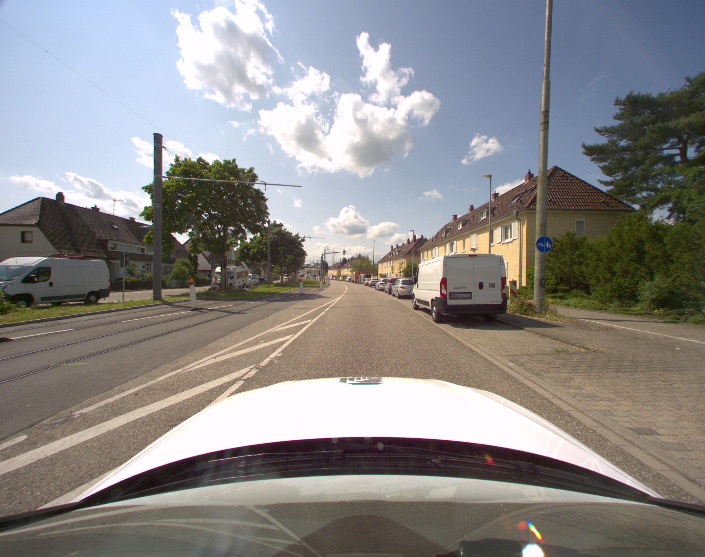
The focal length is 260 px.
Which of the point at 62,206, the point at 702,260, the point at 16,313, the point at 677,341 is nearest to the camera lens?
the point at 677,341

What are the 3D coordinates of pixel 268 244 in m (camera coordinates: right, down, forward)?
(-15.11, -5.48, 44.92)

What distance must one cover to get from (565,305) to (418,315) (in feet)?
24.4

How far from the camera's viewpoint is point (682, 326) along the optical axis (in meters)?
7.07

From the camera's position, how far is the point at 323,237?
39.8 metres

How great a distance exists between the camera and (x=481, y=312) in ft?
26.5

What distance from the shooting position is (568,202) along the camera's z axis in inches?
736

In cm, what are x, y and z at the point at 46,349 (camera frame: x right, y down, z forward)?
(-673, 155, 572)

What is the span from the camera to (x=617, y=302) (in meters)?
11.4

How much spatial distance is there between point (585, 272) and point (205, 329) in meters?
17.3

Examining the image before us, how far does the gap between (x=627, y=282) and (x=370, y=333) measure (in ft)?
38.7

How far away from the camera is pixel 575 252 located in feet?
46.0

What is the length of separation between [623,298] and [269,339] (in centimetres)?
1484

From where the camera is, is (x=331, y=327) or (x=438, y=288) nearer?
(x=331, y=327)

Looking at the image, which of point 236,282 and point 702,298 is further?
point 236,282

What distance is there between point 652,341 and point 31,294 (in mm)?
21612

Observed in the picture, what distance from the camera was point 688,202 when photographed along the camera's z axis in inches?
454

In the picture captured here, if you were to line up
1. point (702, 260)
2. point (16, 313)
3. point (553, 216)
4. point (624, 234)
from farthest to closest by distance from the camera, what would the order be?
1. point (553, 216)
2. point (624, 234)
3. point (16, 313)
4. point (702, 260)

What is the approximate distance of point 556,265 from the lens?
1512 cm

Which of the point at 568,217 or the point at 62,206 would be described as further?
the point at 62,206

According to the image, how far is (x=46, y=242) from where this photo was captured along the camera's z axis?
25.2m

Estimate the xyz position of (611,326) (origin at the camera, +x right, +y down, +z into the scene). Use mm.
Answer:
(6859, 1315, 7129)

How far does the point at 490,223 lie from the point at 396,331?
65.2 ft
